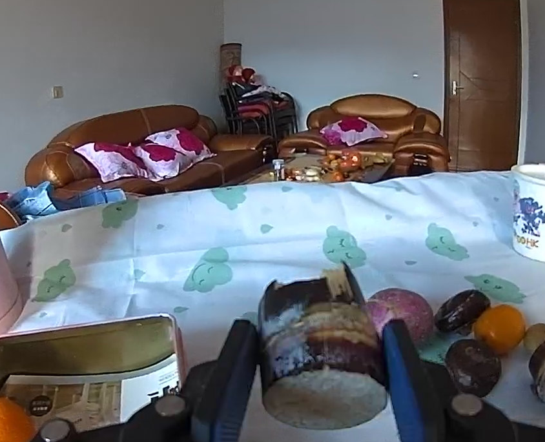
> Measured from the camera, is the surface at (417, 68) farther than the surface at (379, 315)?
yes
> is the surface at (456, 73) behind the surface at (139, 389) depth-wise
yes
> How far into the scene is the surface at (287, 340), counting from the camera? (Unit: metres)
0.10 meters
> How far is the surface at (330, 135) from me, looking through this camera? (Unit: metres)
3.53 meters
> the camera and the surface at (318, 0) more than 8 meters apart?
no
